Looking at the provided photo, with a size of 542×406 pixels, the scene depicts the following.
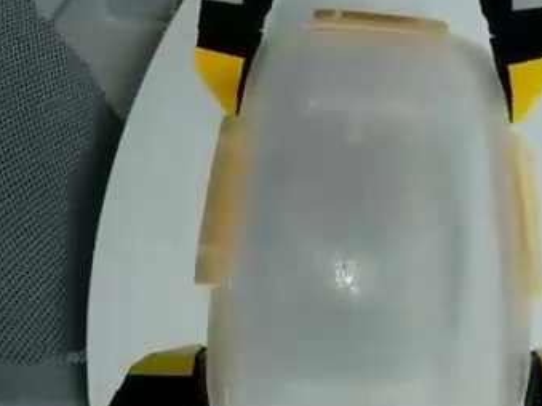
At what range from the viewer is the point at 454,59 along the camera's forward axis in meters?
0.126

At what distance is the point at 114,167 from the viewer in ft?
0.725

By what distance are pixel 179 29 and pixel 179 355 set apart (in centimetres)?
25.3

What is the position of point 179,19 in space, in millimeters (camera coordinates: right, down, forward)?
(-89, -156, 260)

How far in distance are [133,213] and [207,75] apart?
0.366 feet

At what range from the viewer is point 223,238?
116mm

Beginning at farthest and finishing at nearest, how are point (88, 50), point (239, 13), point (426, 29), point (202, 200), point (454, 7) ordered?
point (88, 50)
point (454, 7)
point (202, 200)
point (426, 29)
point (239, 13)

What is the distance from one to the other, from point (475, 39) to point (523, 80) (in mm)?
154

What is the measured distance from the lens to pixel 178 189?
20.5cm

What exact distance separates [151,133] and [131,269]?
9.1 cm

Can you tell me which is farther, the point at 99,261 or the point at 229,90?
the point at 99,261

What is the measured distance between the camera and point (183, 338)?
6.95 inches

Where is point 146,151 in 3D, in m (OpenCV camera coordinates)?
(-0.087, -0.034, 0.219)

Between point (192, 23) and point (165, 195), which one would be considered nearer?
point (165, 195)

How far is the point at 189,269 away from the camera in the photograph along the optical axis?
188 mm

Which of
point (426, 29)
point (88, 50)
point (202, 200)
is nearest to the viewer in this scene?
point (426, 29)

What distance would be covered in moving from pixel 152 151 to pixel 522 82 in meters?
0.212

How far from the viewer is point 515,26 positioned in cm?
7.9

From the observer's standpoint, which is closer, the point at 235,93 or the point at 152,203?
the point at 235,93

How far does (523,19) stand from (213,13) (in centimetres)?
10.7

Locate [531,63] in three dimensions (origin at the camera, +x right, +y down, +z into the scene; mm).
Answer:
(90, -53, 87)

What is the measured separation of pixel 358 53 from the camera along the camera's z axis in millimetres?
134

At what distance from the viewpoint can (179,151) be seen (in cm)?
21.4
